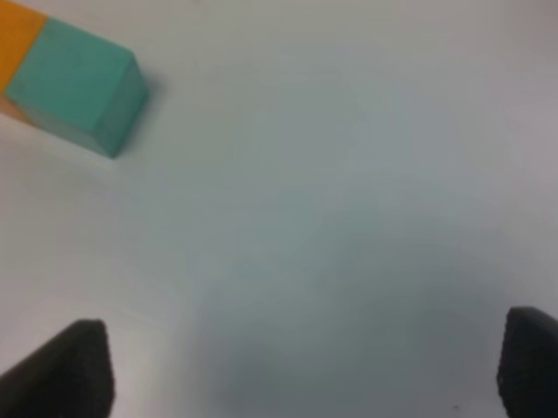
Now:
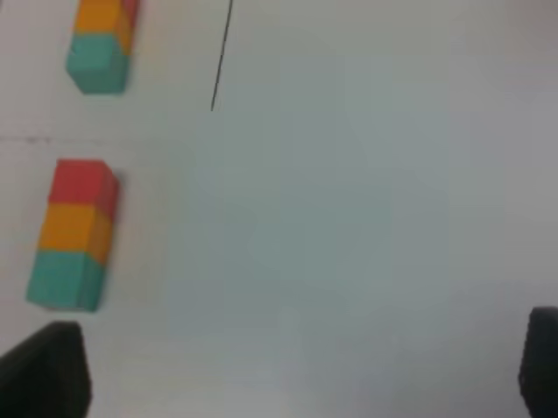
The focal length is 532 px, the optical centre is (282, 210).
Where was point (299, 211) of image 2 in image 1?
[384, 185]
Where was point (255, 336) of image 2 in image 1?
[260, 376]
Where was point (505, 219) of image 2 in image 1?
out of view
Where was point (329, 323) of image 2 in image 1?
[387, 388]
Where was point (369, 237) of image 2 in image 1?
[485, 263]
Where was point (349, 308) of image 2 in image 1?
[426, 371]
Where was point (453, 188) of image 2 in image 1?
out of view
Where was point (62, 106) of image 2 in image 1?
out of view
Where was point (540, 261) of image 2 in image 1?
out of view
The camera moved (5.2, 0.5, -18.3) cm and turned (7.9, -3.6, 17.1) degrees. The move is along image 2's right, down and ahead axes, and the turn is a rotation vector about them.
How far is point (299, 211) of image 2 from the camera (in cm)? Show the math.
Match in image 1: (384, 185)
Lens distortion: small
With the camera's turn undone = (384, 185) rotated by (-7.9, 3.6, -17.1) degrees = (417, 223)
Shift in x = 417 - 299 = 118 px
Pixels from centre = 417 - 282 = 135 px
Depth = (focal length · move right - pixels from centre · move ahead) / shift = (532 · 5.2 - 135 · (-18.3)) / 118 = (2766.4 - (-2470.5)) / 118 = 5236.9 / 118 = 44.4 cm
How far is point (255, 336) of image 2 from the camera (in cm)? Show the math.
Match in image 1: (260, 376)
Lens distortion: small
With the camera's turn undone = (260, 376) rotated by (-7.9, 3.6, -17.1) degrees = (357, 454)
Shift in y = 454 - 336 = 118 px
Pixels from centre = 454 - 210 = 244 px
Depth = (focal length · move down - pixels from centre · move ahead) / shift = (532 · 0.5 - 244 · (-18.3)) / 118 = (266 - (-4465.2)) / 118 = 4731.2 / 118 = 40.1 cm
